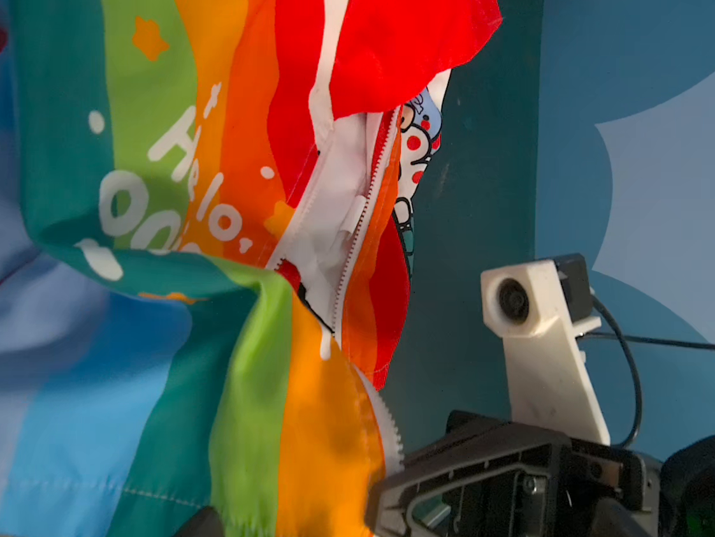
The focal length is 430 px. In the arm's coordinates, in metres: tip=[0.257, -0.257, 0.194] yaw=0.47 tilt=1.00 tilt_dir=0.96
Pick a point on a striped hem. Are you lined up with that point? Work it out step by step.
Striped hem: pixel (300, 514)
Spot straight below the gripper: (145, 399)
Error right in the picture ≈ 0.020 m
Error up in the picture ≈ -0.031 m
Picture right, in the arm's axes = (cos(yaw), sin(yaw)) = (cos(0.47), sin(0.47)) = (0.892, 0.453)
Picture up, in the arm's axes = (-sin(yaw), cos(yaw)) = (-0.453, 0.892)
Move = error right · picture right + error up · picture up = 0.020 · (0.892, 0.453) + (-0.031) · (-0.453, 0.892) = (0.032, -0.019) m
Goal = tip + move = (0.257, -0.257) + (0.032, -0.019) = (0.289, -0.276) m
Length of the move = √(0.032² + (-0.019)²) = 0.037 m
Lined up (within 0.02 m)? 0.037 ≥ 0.02, so no
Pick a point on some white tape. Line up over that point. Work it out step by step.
White tape: pixel (357, 213)
Spot straight below the gripper: (145, 399)
Error right in the picture ≈ 0.162 m
Error up in the picture ≈ 0.075 m
Picture right, in the arm's axes = (cos(yaw), sin(yaw)) = (cos(0.47), sin(0.47)) = (0.892, 0.453)
Picture up, in the arm's axes = (-sin(yaw), cos(yaw)) = (-0.453, 0.892)
Move = error right · picture right + error up · picture up = 0.162 · (0.892, 0.453) + 0.075 · (-0.453, 0.892) = (0.111, 0.140) m
Goal = tip + move = (0.257, -0.257) + (0.111, 0.140) = (0.368, -0.117) m
Length of the move = √(0.111² + 0.140²) = 0.179 m
Lined up before the move (within 0.02 m)? 0.179 ≥ 0.02, so no
